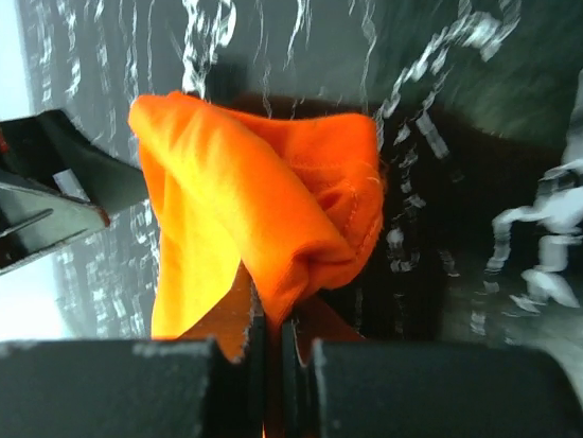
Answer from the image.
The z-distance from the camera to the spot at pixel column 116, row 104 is 36.8 cm.
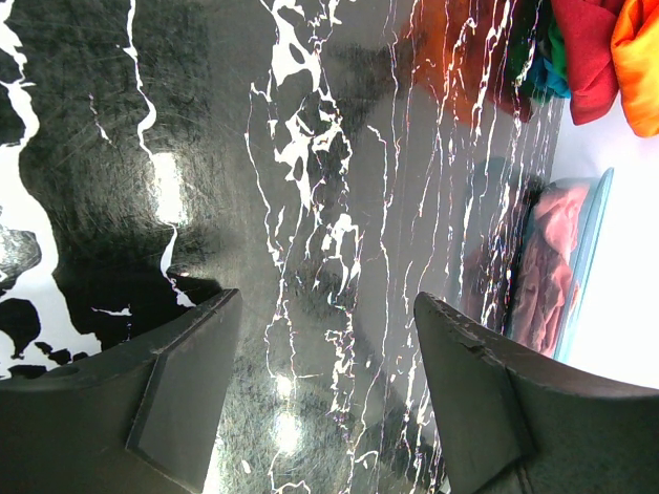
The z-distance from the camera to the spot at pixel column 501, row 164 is 40.6 cm.
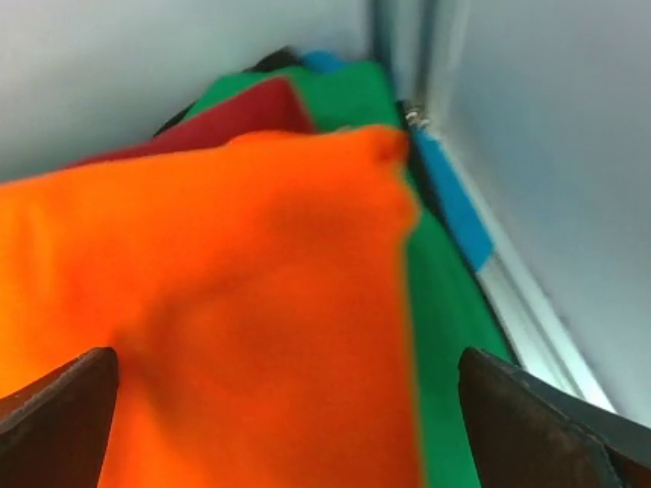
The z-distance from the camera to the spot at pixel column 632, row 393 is 26.2 cm.
